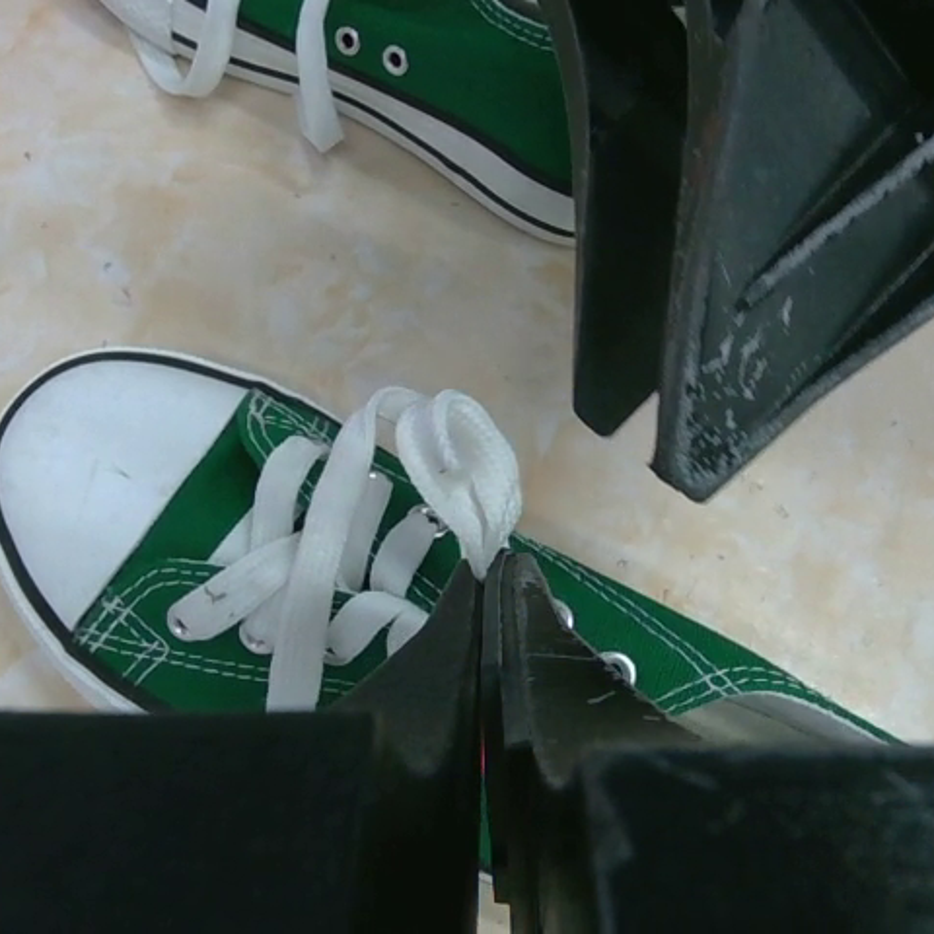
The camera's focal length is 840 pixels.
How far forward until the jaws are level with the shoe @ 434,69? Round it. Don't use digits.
eighteen centimetres

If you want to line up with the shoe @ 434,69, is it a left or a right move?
left

